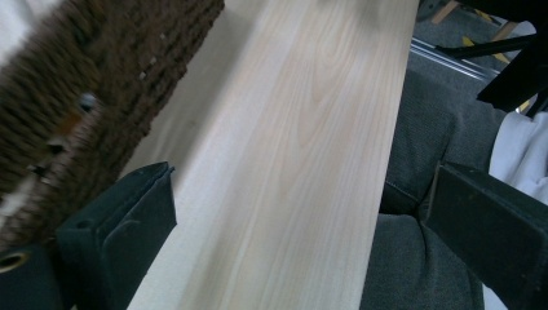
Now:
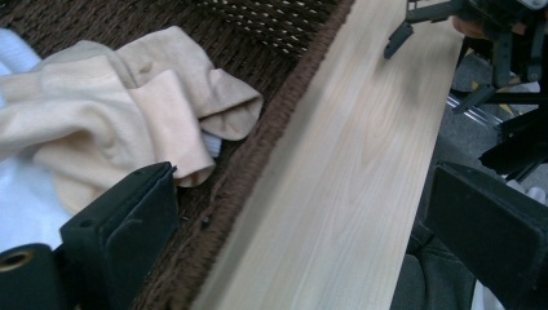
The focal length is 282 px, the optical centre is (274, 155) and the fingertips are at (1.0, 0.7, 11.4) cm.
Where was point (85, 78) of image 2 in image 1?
out of view
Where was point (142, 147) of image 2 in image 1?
out of view
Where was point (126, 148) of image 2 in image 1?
out of view
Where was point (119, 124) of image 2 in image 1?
out of view
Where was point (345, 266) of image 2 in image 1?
[300, 227]
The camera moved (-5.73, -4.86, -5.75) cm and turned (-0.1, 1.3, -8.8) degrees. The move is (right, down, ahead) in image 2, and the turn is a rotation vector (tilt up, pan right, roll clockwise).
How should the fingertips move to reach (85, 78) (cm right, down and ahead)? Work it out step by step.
Match in image 1: out of view, so can't triangulate
Depth ≈ 20.1 cm
Right of the camera ≈ -13.6 cm
Down from the camera ≈ -5.6 cm
From the fingertips = (right, down, depth) - fingertips = (-13.6, -5.6, 20.1) - (1.0, 0.7, 11.4) = (-14.6, -6.3, 8.7) cm
If I closed now, would that point be between the fingertips? no
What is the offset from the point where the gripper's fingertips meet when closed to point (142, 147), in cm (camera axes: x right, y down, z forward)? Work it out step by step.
Match in image 1: out of view, so can't triangulate
Depth ≈ 18.7 cm
Right of the camera = (x - centre x) × depth / focal length = (142 - 274) × 18.7 / 282 = -8.8 cm
Down from the camera = (y - centre y) × depth / focal length = (147 - 155) × 18.7 / 282 = -0.5 cm
From the fingertips = (right, down, depth) - fingertips = (-8.8, -0.5, 18.7) - (1.0, 0.7, 11.4) = (-9.8, -1.2, 7.3) cm
If I closed now, would that point be between the fingertips? no
